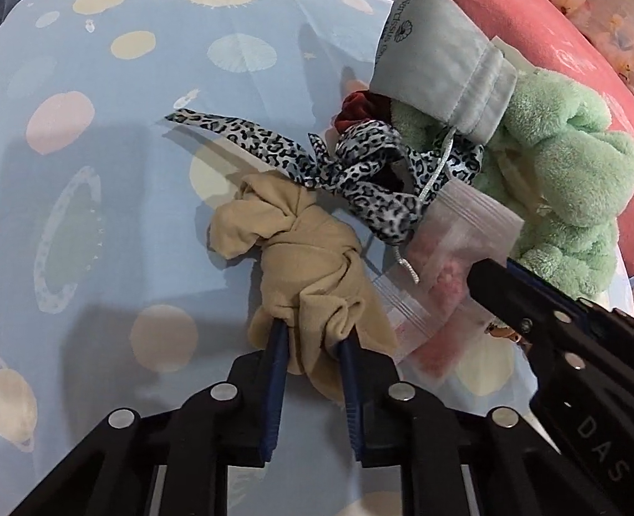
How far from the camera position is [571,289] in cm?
14.5

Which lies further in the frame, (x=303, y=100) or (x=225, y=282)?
(x=303, y=100)

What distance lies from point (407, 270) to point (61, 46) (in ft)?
0.911

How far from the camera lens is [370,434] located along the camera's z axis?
0.072 m

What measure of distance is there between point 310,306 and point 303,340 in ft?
0.042

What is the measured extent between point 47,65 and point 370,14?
291 mm

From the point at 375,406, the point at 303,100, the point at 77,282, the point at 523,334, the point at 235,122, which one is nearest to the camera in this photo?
the point at 375,406

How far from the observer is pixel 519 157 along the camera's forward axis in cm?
16.3

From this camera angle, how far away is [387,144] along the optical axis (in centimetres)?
13.4

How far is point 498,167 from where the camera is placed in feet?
0.580

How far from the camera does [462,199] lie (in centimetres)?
13.3

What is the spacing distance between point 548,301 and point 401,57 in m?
0.130

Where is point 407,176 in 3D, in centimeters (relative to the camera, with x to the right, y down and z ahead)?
(3.9, -3.4, 14.0)

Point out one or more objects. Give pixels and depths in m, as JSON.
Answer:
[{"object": "dark red scrunchie", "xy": [356, 108], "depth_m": 0.170}, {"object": "knotted beige cloth", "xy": [305, 266], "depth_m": 0.126}, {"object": "grey drawstring pouch", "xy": [439, 61], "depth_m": 0.139}, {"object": "leopard-print ribbon", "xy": [366, 166], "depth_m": 0.136}, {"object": "planet-print blue sheet", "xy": [89, 210], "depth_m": 0.138}]

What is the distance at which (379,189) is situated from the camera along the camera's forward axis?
13.7cm

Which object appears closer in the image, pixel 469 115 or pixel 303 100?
pixel 469 115

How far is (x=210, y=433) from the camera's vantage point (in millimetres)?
66

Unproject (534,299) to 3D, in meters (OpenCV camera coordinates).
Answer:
(0.082, 0.017, 0.109)
